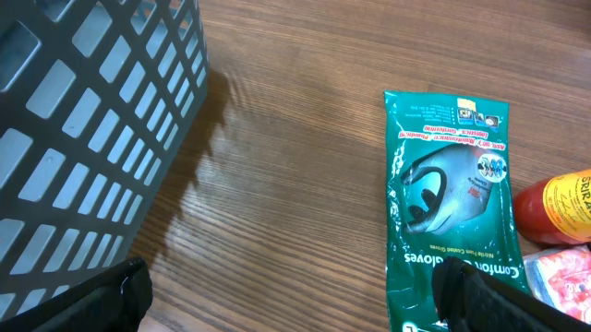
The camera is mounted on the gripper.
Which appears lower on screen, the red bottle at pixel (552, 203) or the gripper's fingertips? The gripper's fingertips
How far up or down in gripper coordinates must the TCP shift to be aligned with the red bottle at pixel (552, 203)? Down: 7.2 centimeters
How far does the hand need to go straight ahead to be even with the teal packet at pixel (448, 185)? About 19.3 centimeters
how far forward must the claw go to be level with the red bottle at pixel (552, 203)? About 15.1 centimeters
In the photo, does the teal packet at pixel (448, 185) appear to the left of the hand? No
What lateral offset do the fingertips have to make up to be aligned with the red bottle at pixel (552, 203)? Right: 22.7 centimeters
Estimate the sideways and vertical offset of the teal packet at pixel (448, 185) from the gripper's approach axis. Right: 15.4 centimeters, down: 7.8 centimeters
